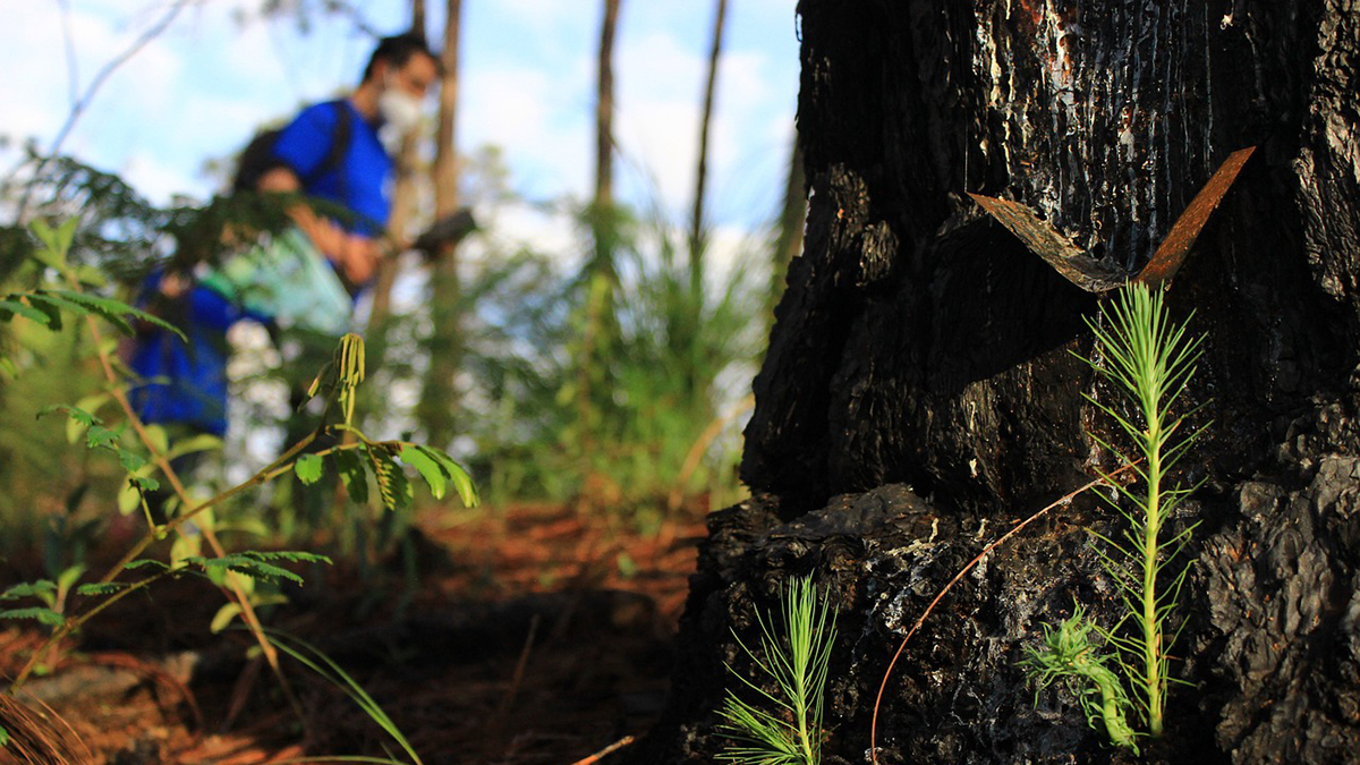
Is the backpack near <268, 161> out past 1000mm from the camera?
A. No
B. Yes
B. Yes
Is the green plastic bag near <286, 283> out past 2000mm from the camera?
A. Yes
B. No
A. Yes
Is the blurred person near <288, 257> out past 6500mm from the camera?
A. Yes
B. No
B. No
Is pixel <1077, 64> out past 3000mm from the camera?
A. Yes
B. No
B. No
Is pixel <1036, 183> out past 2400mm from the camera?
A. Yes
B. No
B. No
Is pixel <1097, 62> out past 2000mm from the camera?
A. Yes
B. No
B. No
